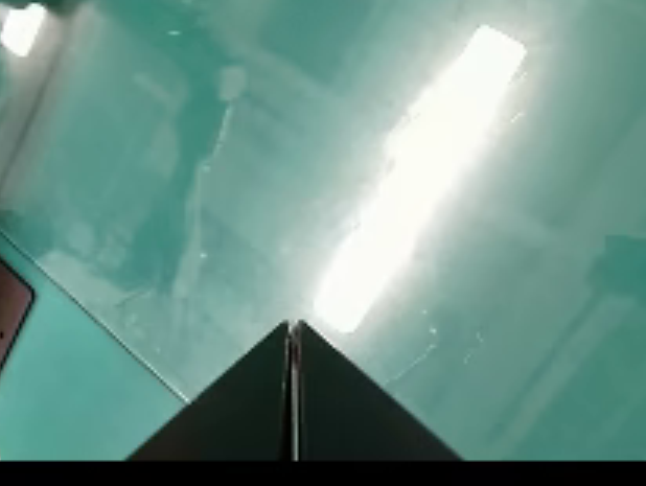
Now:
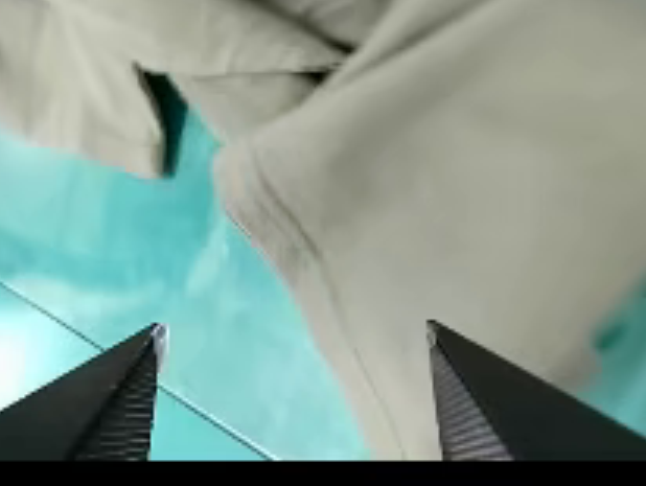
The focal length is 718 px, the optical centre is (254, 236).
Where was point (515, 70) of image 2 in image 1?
[474, 263]
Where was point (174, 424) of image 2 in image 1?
hidden
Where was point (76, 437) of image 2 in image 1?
on the gripper
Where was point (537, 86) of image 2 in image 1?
[485, 276]
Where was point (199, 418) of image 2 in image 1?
hidden
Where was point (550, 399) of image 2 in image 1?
on the gripper
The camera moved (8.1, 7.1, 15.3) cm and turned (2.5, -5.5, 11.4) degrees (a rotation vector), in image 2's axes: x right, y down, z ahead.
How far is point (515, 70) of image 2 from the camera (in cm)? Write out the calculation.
Match in image 1: (474, 263)
Lens distortion: small
With the camera's turn undone = (474, 263) rotated by (-2.5, 5.5, -11.4) degrees = (556, 243)
Disparity in y = 243 − 70 = 173 px
Pixels from centre = 243 − 236 = 7 px
Depth = (focal length × move down − pixels from centre × move ahead) / disparity = (718 × 7.1 − 7 × 15.3) / 173 = (5097.8 − 107.1) / 173 = 4990.7 / 173 = 28.8 cm
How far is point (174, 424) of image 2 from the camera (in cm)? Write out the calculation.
Match in image 1: hidden, so can't triangulate
Depth by eye ≈ 42.1 cm
